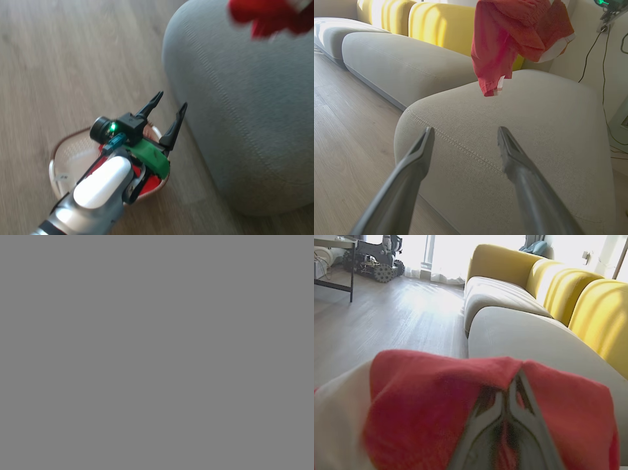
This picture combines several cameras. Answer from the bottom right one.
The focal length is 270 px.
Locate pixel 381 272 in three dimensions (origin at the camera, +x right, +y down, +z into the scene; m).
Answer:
(-1.036, -0.934, 3.210)

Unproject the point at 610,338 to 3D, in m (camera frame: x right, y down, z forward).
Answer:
(0.646, -0.065, 1.182)

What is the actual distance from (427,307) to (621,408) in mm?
2125

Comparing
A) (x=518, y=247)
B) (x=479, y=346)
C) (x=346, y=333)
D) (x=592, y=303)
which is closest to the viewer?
(x=479, y=346)

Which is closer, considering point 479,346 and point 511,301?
point 479,346

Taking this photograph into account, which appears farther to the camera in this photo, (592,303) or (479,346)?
(592,303)

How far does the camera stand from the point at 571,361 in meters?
0.97

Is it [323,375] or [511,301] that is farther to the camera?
[511,301]

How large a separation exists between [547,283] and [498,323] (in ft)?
3.65

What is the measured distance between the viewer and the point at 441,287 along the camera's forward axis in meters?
3.63

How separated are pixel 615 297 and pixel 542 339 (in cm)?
46.2

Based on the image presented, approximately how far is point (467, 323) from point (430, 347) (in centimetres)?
29.1

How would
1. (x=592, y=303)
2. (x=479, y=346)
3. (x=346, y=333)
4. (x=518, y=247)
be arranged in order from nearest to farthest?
(x=479, y=346)
(x=592, y=303)
(x=346, y=333)
(x=518, y=247)

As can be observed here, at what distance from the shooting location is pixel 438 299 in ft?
9.85

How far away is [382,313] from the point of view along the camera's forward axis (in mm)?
2214

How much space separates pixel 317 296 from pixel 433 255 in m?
1.94

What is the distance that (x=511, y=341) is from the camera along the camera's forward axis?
1.08 metres

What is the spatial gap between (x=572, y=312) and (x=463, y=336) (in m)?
0.82

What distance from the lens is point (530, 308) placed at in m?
1.78

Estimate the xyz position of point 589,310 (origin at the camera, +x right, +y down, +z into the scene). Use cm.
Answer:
(66.4, -23.2, 144.1)

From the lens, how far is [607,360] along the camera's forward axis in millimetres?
1169

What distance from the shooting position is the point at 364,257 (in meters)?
3.33

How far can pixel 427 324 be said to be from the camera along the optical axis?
2162 mm
